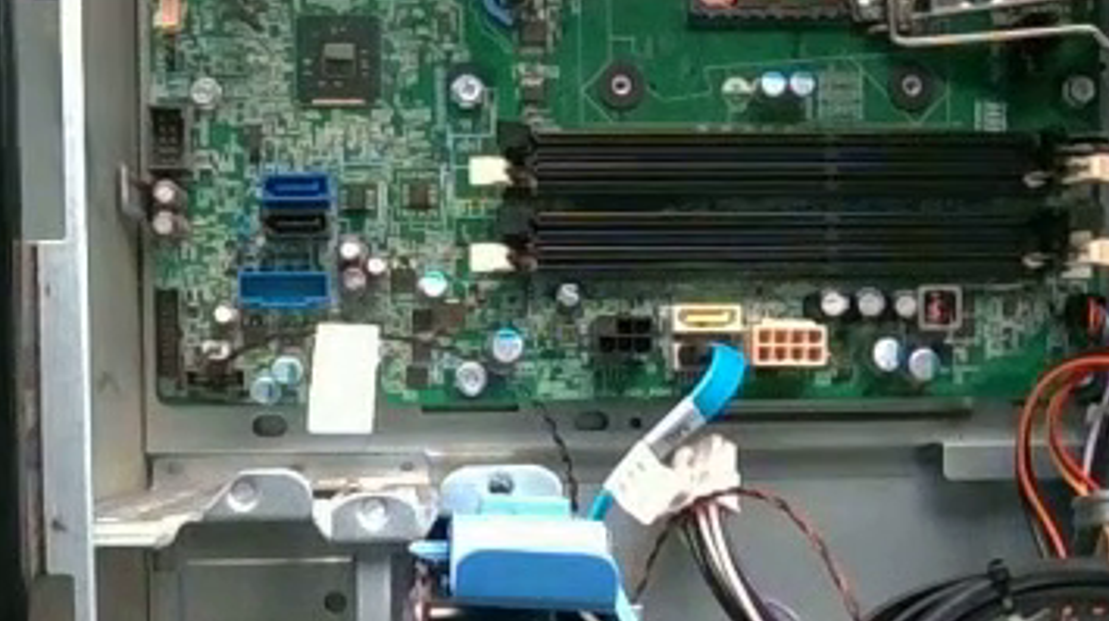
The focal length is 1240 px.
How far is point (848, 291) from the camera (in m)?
0.314
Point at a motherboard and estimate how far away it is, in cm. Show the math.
Position in the image: (532, 85)
Edge pixels: (148, 53), (1101, 53)
Size in the image = 1101 - 148 = 953 px
Physical size ~ 24.4 cm
Depth = focal length * physical size / size in the image = 1240 * 24.4 / 953 = 31.7 cm
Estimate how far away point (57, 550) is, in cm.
16.4
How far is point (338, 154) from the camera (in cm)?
31.2
